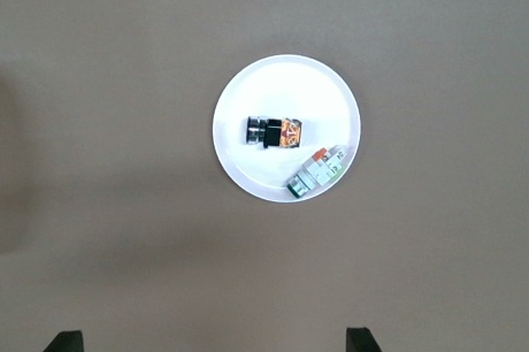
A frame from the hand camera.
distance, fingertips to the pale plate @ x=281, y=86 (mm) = 436
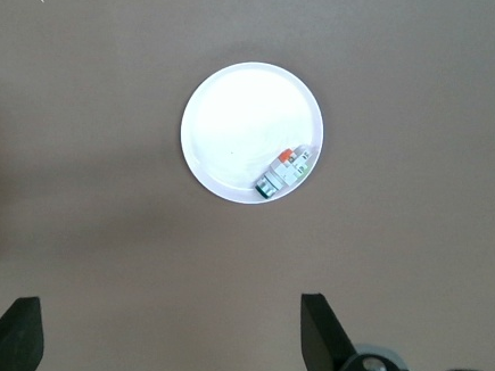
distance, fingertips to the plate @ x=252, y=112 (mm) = 437
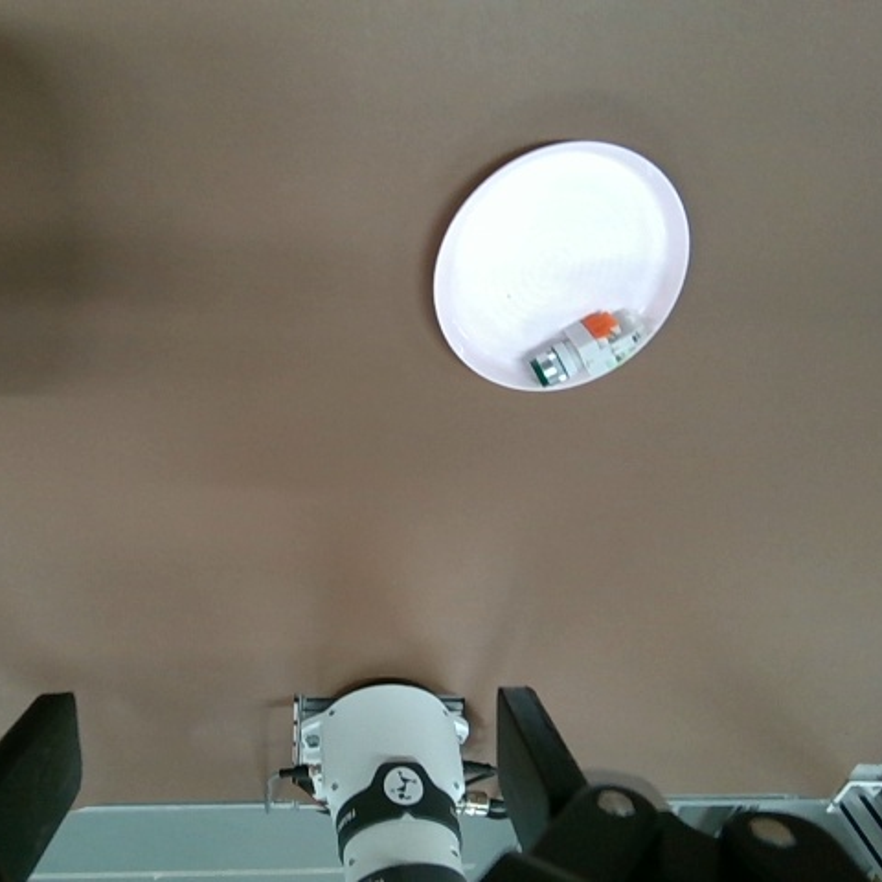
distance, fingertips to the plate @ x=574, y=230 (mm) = 444
